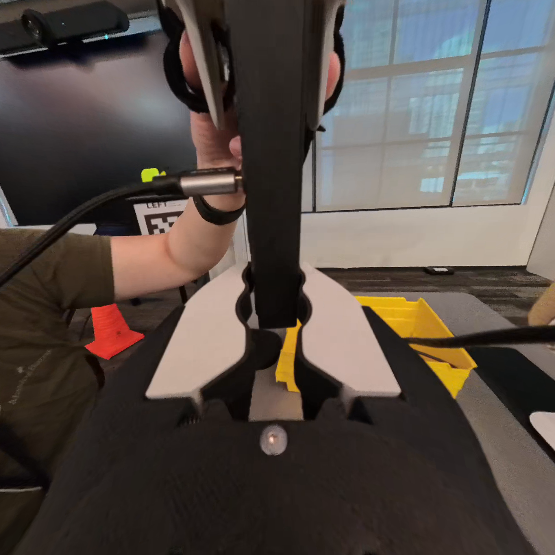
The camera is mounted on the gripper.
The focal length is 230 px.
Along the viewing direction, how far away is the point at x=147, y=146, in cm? ~140.0cm
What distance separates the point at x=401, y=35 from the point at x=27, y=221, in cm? ~362.2cm
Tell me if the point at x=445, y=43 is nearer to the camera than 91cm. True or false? false
